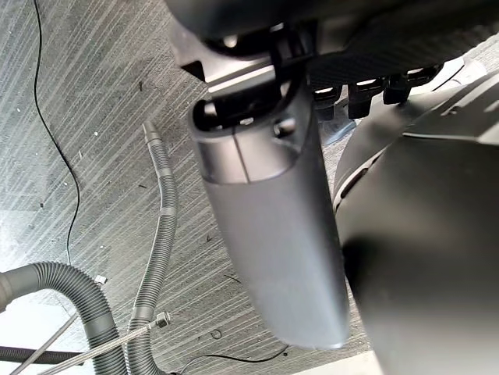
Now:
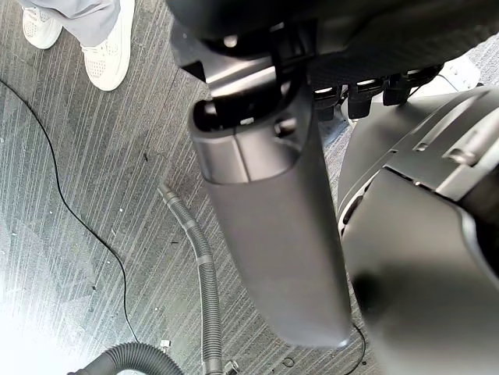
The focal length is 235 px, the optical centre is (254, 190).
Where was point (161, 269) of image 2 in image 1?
[120, 209]
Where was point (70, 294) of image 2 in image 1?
[14, 203]
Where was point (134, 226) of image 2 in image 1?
[105, 156]
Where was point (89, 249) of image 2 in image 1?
[48, 163]
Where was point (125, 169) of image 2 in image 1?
[114, 92]
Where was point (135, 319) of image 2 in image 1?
[76, 250]
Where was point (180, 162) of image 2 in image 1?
[176, 104]
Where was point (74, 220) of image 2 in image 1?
[41, 127]
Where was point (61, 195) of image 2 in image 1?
[35, 95]
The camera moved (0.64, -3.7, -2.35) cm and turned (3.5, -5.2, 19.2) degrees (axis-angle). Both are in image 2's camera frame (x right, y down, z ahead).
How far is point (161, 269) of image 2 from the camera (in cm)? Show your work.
In image 1: (120, 209)
Lens distortion: small
Corrected for the turn = (120, 209) rotated by (-3.5, 5.2, -19.2) degrees = (161, 260)
Shift in y = 260 − 269 = -9 px, too small to triangulate
Estimated depth ≈ 84.3 cm
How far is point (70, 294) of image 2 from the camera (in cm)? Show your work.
In image 1: (14, 203)
Lens distortion: small
Corrected for the turn = (14, 203) rotated by (-3.5, 5.2, -19.2) degrees = (69, 285)
Shift in y = 285 − 294 = -9 px, too small to triangulate
Estimated depth ≈ 94.7 cm
